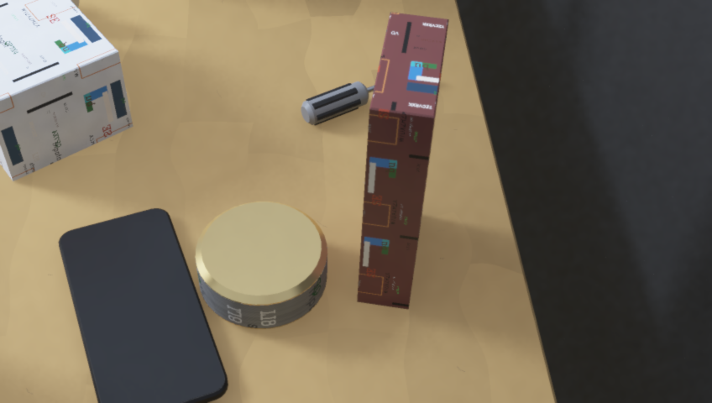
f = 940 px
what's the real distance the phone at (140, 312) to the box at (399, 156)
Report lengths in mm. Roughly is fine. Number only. 206
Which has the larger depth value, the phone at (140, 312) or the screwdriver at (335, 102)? screwdriver
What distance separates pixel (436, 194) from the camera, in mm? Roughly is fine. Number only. 685
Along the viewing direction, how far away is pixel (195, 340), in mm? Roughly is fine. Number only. 584
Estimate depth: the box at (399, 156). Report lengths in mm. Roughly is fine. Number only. 511
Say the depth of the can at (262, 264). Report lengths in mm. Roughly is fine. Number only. 592
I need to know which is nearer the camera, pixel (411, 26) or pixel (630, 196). pixel (411, 26)
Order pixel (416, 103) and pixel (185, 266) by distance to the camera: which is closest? pixel (416, 103)
